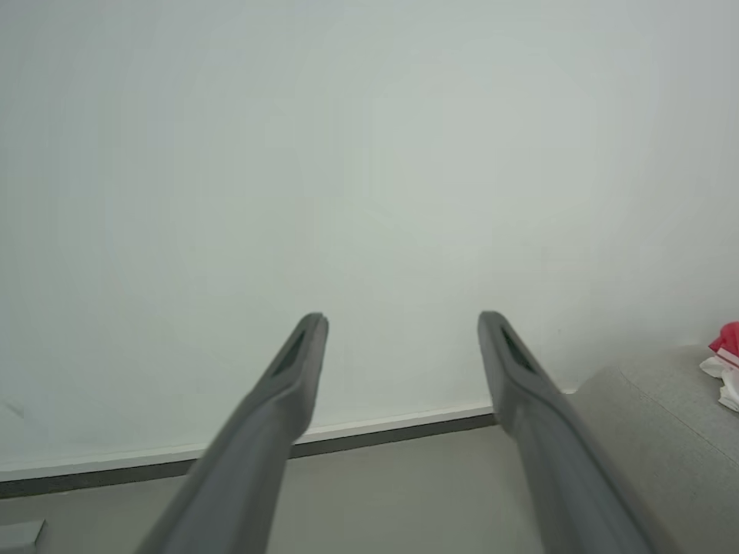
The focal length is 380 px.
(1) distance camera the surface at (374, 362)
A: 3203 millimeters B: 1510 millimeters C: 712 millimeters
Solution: C
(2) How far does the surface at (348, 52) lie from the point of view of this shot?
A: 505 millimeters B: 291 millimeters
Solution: A
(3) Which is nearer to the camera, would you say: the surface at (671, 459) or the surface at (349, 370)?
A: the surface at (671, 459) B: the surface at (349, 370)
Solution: A
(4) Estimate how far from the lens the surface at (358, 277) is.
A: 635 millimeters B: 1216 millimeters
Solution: A
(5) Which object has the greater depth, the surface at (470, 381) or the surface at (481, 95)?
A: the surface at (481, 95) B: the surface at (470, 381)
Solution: B
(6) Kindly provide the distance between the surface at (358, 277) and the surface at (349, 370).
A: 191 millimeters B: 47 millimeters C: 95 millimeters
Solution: A
